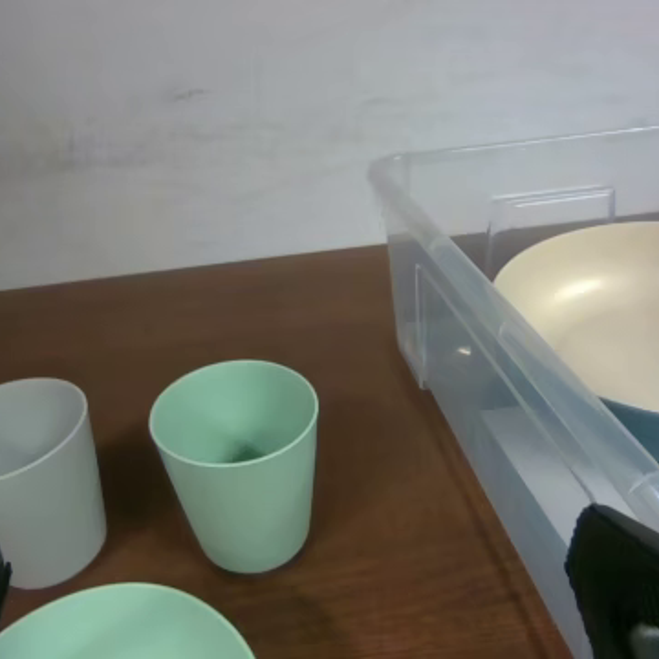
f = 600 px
> Is the mint-green cup at (237, 412) located right or left of the gripper in the camera view?
Left.
> Would the white cup at (4, 454) have to move left to line up with the gripper? Answer yes or no.
No.
> Would the gripper fingertips undershoot the mint-green cup at (237, 412) given a forward move of 38 centimeters? Answer yes or no.
No.
> If the gripper moves 10 centimeters straight forward, do its fingertips overshoot the position level with the white cup at (4, 454)? Answer yes or no.
No.
